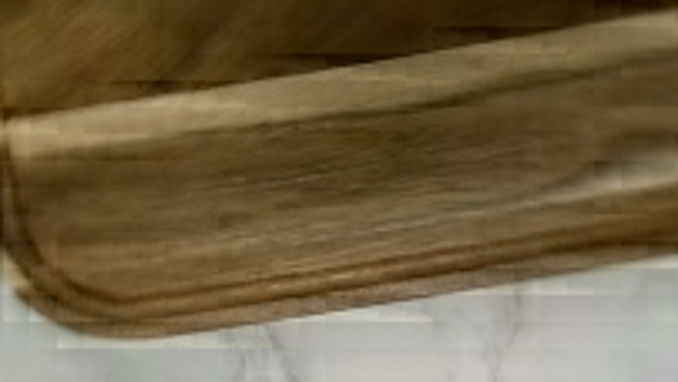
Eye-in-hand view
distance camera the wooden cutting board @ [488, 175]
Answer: 37.7 cm
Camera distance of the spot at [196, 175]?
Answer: 38.5 cm
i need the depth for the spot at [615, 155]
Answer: 37.4 cm
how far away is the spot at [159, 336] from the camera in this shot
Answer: 38.4 cm
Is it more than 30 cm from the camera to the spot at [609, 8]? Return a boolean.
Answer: true
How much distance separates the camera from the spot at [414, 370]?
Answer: 38.6 cm
